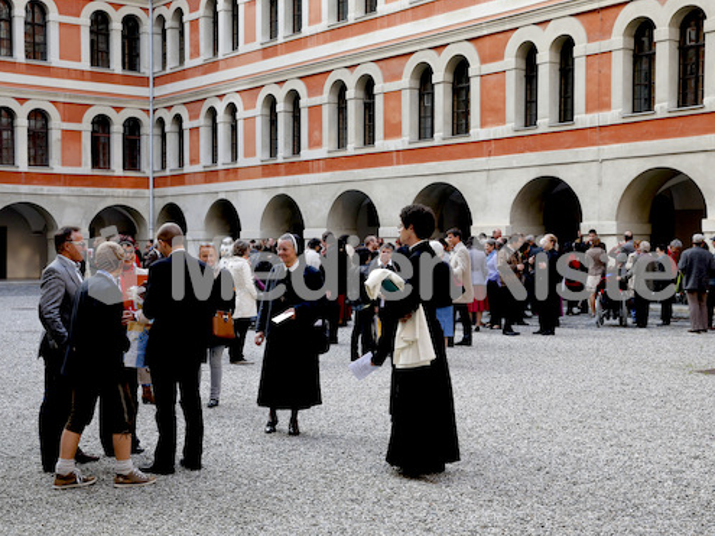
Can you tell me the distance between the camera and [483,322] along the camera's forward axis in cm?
1934

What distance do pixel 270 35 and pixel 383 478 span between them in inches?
1088

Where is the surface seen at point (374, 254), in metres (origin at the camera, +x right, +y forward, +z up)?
(0.34, 18.12, 0.25)

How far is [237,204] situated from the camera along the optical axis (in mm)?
33593

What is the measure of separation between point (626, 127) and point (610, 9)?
2.89m

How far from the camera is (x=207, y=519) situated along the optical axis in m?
5.73

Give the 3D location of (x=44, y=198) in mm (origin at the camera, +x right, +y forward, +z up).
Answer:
(-12153, 36079, 2688)

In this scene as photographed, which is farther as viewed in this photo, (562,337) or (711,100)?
(711,100)

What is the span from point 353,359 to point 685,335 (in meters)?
6.53

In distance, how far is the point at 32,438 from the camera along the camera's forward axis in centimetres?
805

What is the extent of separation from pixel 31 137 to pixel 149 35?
629cm

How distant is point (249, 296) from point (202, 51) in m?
24.8

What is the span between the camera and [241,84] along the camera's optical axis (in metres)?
33.2

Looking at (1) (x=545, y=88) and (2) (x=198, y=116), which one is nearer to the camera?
(1) (x=545, y=88)

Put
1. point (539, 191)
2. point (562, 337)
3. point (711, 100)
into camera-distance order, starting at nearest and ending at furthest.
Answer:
point (562, 337)
point (711, 100)
point (539, 191)

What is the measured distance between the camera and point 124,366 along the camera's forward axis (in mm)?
7309

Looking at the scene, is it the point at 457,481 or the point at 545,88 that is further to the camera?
the point at 545,88

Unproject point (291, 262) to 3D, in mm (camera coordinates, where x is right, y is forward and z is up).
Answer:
(-603, 8411, 52)

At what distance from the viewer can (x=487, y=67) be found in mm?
24791

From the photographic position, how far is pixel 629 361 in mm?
12804

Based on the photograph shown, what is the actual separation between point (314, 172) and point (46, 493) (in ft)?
80.7

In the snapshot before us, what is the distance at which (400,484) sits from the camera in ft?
21.4

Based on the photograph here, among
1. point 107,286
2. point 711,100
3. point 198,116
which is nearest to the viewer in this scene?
point 107,286
